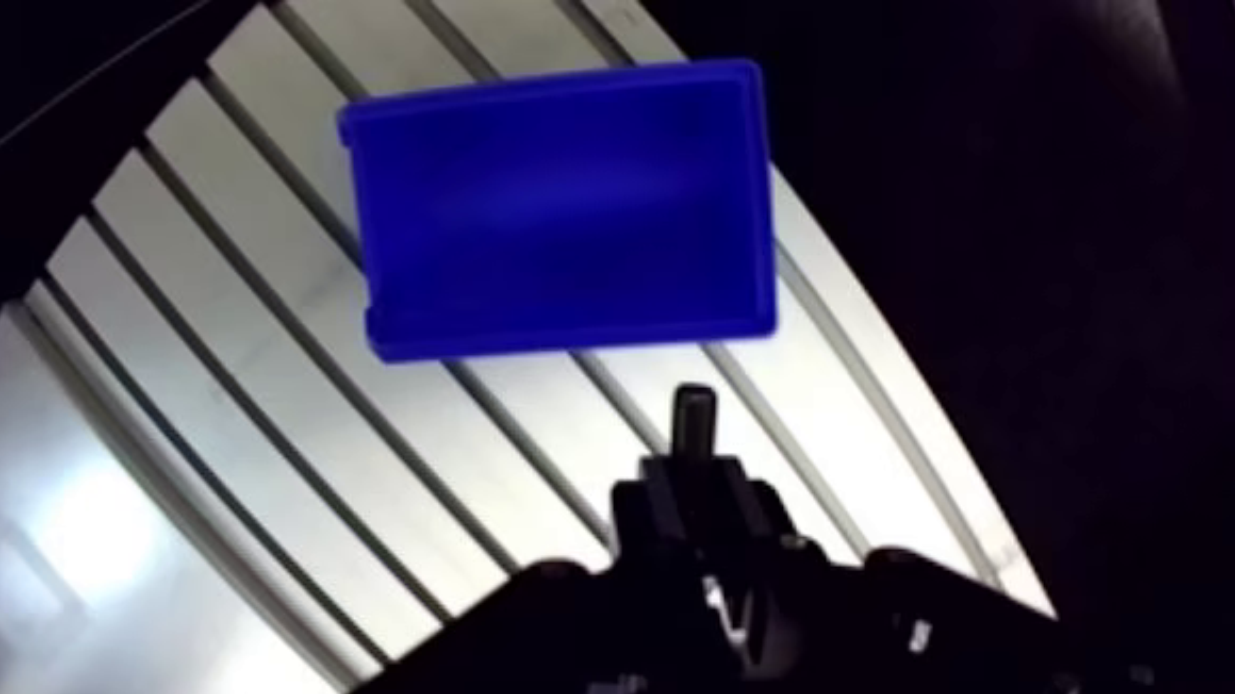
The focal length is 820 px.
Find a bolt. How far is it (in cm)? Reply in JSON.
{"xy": [697, 411], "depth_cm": 18.0}
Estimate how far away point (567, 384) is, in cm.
38.6
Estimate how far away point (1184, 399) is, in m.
1.253
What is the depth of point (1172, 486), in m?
1.306
